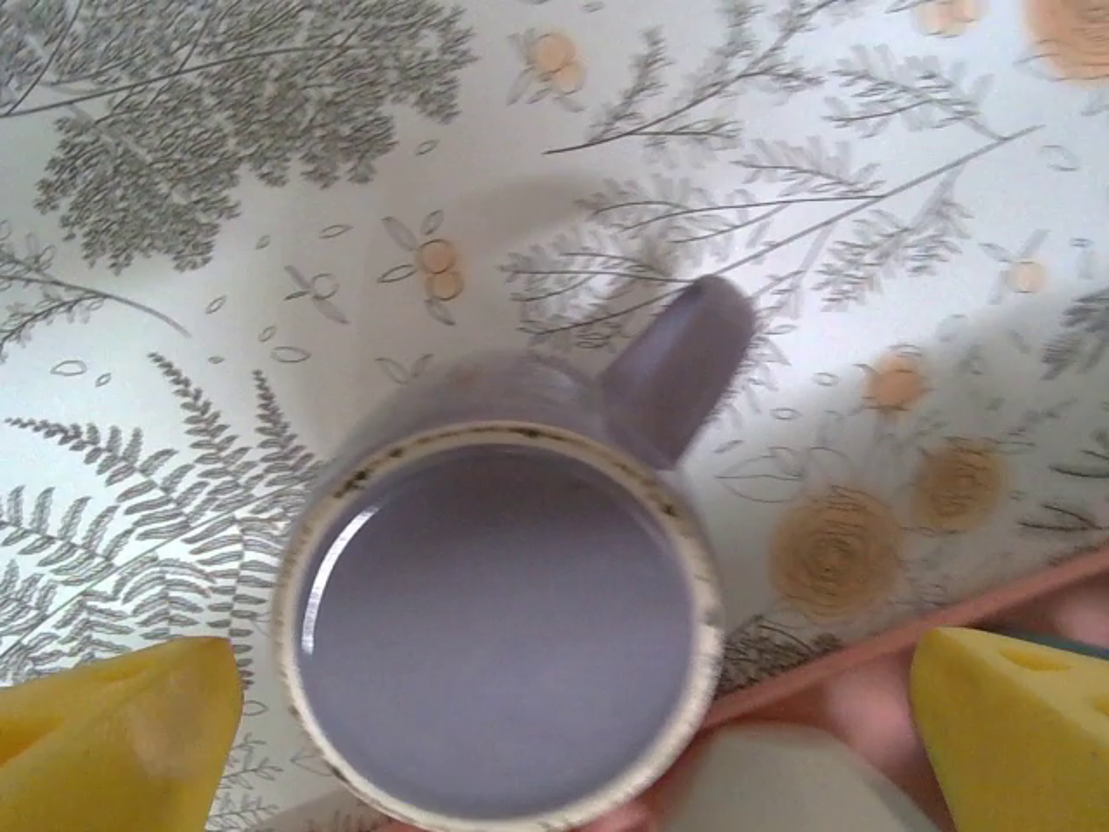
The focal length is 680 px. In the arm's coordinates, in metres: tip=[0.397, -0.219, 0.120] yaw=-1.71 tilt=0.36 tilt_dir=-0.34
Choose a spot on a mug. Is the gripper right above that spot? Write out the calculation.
Mug: pixel (503, 642)
Where the gripper would land: (565, 621)
Offset right in the picture ≈ -0.010 m
Offset up in the picture ≈ -0.002 m
Picture right, in the arm's axes = (cos(yaw), sin(yaw)) = (cos(-1.71), sin(-1.71)) = (-0.139, -0.990)
Picture up, in the arm's axes = (-sin(yaw), cos(yaw)) = (0.990, -0.139)
Move = offset right * picture right + offset up * picture up = -0.010 * (-0.139, -0.990) + (-0.002) * (0.990, -0.139) = (-0.001, 0.010) m
Target = tip + move = (0.397, -0.219) + (-0.001, 0.010) = (0.396, -0.209) m
Distance to move = sqrt((-0.001)^2 + 0.010^2) = 0.010 m
Lined up (within 0.02 m)? 0.010 < 0.02, so yes
